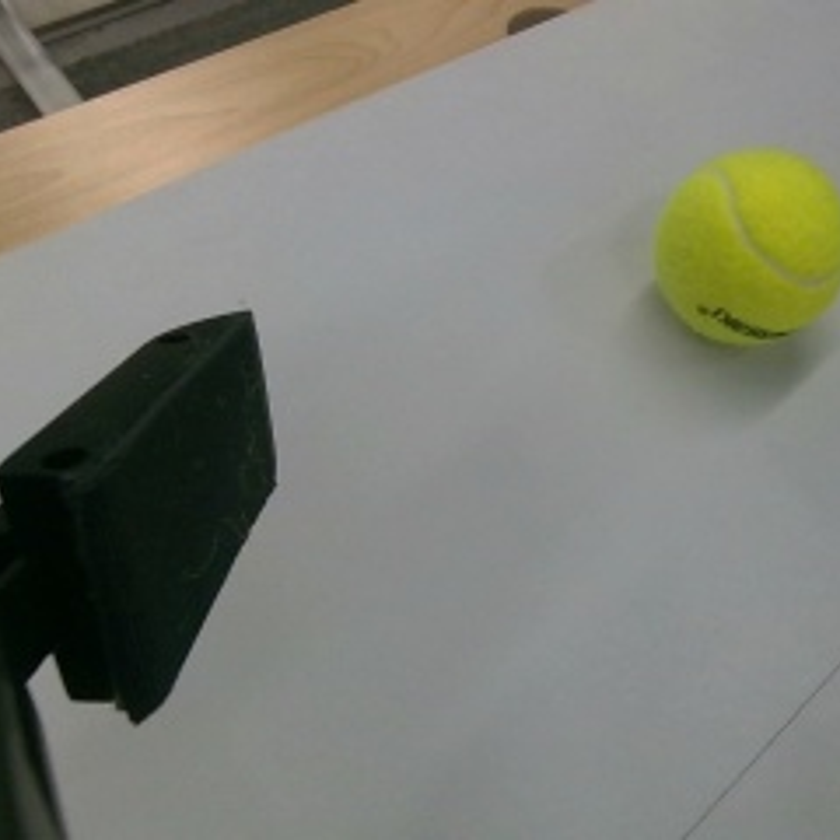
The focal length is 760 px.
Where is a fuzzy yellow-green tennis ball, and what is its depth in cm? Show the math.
Pixel: (757, 229)
Edges: (752, 152), (752, 344)
Size in pixels = 344 − 152 = 192 px
Physical size ≈ 6.2 cm
Distance = focal length × physical size / size in pixels = 760 × 6.2 / 192 = 24.5 cm
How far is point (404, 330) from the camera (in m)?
0.273
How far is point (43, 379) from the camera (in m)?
0.252
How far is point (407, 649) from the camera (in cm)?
21.0
